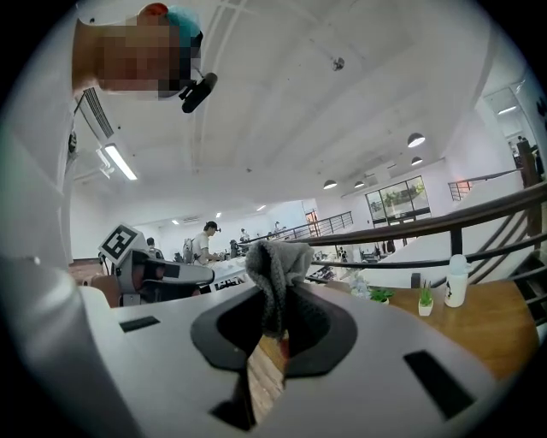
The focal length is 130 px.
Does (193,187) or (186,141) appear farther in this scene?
(193,187)

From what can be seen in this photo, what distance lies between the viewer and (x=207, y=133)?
2.411 metres

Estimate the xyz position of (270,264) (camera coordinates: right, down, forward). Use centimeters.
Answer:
(-0.4, 3.4, 8.9)

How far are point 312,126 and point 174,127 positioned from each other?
326.6cm

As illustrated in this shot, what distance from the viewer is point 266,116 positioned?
8.175 feet

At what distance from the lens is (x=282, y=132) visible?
3074mm

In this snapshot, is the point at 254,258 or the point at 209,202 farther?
the point at 209,202

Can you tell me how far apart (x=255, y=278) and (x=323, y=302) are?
0.046 metres

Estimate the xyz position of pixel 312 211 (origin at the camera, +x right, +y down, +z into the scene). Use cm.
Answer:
(167.0, -25.7, 585.9)

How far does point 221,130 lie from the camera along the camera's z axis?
8.143ft

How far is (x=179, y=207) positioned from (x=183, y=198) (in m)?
0.273

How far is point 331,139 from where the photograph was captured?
3.604 m

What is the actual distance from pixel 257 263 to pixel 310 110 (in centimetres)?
361.4

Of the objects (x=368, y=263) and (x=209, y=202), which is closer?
(x=368, y=263)

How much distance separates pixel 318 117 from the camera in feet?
8.982

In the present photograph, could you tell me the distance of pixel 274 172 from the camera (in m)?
4.683

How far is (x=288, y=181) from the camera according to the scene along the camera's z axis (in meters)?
4.887

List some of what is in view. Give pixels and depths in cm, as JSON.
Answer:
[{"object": "grey cloth", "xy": [276, 265], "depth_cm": 8.7}]
